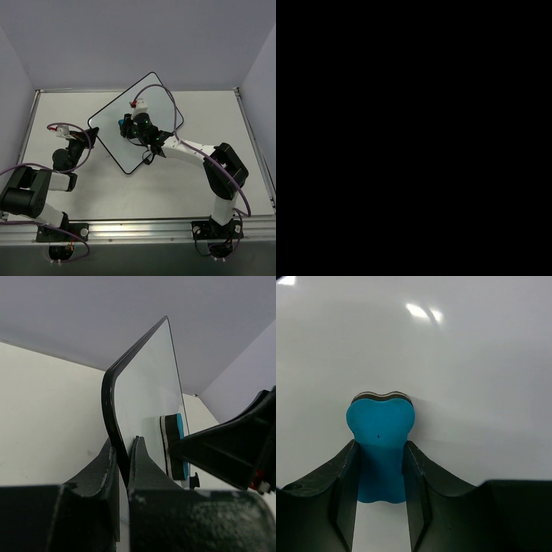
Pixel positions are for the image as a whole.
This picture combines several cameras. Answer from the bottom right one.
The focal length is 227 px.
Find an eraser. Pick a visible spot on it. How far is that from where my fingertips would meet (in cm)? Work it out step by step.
Where the fingertips would meet: pixel (377, 441), depth ≈ 14.9 cm
Eraser: pixel (379, 428), depth ≈ 13.1 cm
Forward = object depth - fingertip depth = 13.1 - 14.9 = -1.8 cm
Right of the fingertips ≈ 0.1 cm
Down from the fingertips ≈ -1.0 cm
Distance = √(forward² + right² + down²) = √((-1.8)² + 0.1² + (-1.0)²) = 2.1 cm
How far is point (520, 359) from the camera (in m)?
0.14
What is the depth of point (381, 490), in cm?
14.3
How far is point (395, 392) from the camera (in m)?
0.15
